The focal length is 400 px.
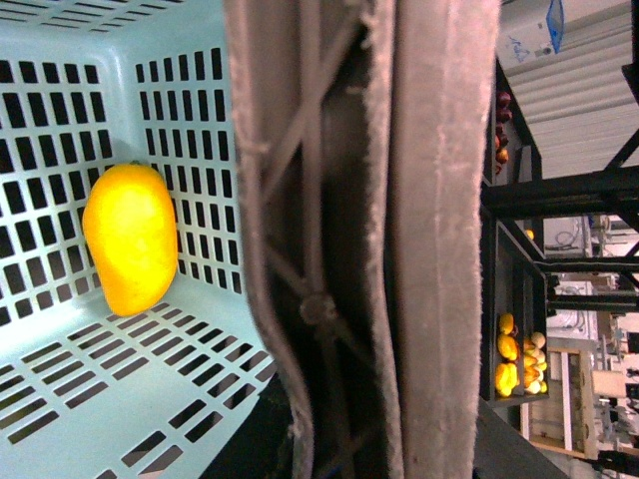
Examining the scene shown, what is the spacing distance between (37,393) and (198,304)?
117 millimetres

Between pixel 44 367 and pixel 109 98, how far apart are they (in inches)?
7.74

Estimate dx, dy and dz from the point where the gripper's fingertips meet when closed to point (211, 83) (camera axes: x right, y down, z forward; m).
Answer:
(-0.082, -0.131, 0.167)

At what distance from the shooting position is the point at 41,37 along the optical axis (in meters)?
0.254

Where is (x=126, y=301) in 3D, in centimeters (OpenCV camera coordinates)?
(-14.5, 4.3, 30.0)

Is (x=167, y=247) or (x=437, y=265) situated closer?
(x=437, y=265)

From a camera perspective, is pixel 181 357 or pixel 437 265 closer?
pixel 437 265

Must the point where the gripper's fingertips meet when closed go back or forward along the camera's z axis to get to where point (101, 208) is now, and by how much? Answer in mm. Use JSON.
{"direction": "forward", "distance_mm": 166}

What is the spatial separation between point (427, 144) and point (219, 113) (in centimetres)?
23.0

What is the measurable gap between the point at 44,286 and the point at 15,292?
0.018 meters

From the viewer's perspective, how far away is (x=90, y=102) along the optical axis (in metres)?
0.286

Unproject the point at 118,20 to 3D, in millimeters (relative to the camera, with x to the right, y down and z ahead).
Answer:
(-129, -144, 253)

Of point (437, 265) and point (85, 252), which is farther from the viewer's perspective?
point (85, 252)

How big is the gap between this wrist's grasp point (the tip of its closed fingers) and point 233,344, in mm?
205

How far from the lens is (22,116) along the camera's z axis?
10.15 inches

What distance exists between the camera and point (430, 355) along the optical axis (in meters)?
0.081

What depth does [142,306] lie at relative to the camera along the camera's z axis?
1.011 feet

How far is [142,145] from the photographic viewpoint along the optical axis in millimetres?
307

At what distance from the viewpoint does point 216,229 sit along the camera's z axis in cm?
30.9

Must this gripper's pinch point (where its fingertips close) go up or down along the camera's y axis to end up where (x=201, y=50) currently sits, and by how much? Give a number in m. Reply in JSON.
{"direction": "up", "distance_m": 0.150}

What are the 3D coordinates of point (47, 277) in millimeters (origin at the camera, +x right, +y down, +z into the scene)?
(-200, 24, 291)

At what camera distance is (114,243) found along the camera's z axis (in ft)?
0.899

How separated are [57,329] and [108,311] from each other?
3.6 centimetres

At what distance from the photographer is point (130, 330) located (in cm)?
30.1

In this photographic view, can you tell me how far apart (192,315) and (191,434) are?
0.102 m
